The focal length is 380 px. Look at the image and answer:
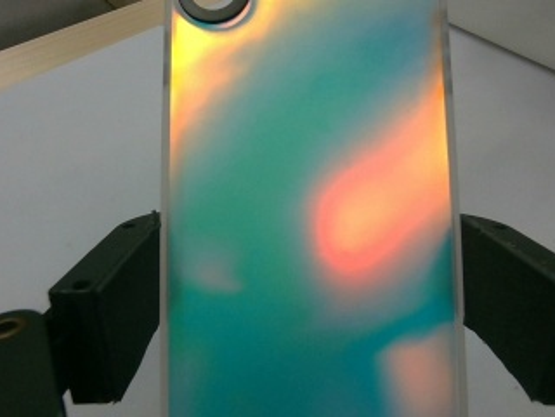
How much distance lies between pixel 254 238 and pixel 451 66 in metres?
0.29

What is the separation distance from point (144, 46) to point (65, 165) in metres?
0.14

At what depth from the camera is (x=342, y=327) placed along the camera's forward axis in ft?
0.26

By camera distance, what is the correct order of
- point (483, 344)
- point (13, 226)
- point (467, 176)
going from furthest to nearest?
point (467, 176), point (13, 226), point (483, 344)

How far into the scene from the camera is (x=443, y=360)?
82 mm

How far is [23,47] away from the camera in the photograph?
13.18 inches

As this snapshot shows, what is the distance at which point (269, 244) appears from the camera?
0.08 metres

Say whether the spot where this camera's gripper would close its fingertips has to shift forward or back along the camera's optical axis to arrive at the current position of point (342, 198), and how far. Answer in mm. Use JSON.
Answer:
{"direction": "back", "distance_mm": 34}

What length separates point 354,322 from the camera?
7.8cm

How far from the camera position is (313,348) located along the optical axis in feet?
0.25

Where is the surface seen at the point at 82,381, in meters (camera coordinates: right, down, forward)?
(-0.035, 0.031, 0.067)

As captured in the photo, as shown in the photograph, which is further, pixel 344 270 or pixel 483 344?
pixel 483 344

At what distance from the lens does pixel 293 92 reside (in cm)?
8.2

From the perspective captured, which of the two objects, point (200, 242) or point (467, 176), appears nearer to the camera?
point (200, 242)

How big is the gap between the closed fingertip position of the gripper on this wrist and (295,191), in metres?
0.04

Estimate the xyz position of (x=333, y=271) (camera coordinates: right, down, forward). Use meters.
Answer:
(0.012, 0.013, 0.078)

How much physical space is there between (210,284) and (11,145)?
9.04 inches

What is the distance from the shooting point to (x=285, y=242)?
7.9 centimetres

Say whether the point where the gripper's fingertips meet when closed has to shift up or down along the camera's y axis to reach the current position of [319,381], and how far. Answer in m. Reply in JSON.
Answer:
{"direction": "down", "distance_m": 0.028}

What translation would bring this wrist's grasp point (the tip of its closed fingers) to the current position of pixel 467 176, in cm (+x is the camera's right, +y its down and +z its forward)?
(10.8, -2.7, 11.9)

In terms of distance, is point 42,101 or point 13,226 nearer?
point 13,226

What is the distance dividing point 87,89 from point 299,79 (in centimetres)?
24.6

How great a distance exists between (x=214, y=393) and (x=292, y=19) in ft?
0.27

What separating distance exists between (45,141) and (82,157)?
3.0 centimetres

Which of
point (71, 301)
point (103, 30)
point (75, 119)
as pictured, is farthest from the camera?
point (103, 30)

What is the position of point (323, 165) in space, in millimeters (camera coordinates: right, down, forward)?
(10, -9, 80)

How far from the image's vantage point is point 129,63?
29.5 centimetres
